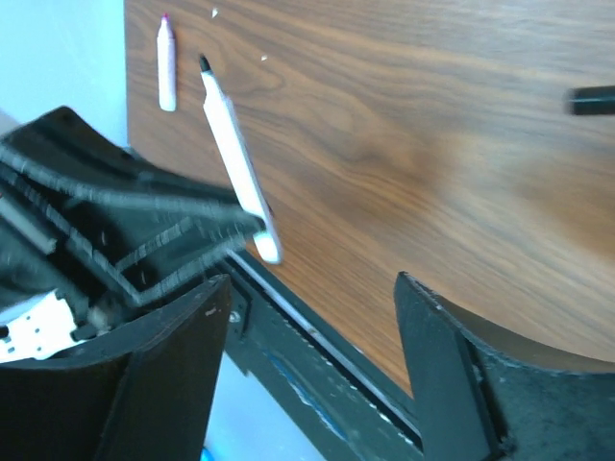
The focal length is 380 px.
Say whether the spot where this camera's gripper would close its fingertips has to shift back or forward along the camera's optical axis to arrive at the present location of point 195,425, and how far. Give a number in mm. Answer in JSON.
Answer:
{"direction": "back", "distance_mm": 45}

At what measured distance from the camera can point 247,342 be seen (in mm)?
450

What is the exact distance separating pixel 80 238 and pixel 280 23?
23.0cm

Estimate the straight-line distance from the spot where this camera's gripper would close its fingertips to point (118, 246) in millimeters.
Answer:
107

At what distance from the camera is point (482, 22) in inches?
7.86

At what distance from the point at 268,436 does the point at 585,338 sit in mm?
386

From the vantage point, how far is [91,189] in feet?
0.561

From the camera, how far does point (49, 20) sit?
0.479m

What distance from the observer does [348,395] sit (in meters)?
0.346

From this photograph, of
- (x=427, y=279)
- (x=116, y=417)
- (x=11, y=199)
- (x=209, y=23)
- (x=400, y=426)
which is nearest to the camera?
(x=116, y=417)

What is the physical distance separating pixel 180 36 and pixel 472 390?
1.512 feet

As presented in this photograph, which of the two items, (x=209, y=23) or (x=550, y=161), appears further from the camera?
(x=209, y=23)

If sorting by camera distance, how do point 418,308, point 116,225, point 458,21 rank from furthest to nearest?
1. point 458,21
2. point 116,225
3. point 418,308

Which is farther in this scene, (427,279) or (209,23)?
(209,23)

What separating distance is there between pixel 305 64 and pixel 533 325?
24.2 centimetres

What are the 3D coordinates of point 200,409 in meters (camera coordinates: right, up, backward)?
(-0.033, -0.050, -0.108)

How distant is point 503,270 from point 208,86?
18.8 cm

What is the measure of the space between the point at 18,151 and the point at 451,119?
0.723 feet

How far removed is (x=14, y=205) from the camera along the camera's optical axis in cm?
16.4

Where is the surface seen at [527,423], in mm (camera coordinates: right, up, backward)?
(32, -28, -56)

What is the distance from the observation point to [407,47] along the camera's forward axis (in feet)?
0.763

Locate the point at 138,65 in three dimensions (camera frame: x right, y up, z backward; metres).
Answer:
(-0.238, 0.230, -0.504)

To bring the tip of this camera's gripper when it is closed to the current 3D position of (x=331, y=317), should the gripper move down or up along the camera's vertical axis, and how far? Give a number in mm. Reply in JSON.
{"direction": "down", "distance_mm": 55}

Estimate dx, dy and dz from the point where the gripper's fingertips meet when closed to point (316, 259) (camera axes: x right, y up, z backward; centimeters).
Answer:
(0.3, -0.3, -18.9)

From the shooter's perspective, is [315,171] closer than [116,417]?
No

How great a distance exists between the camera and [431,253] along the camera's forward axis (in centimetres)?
25.4

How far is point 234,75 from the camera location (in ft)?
1.182
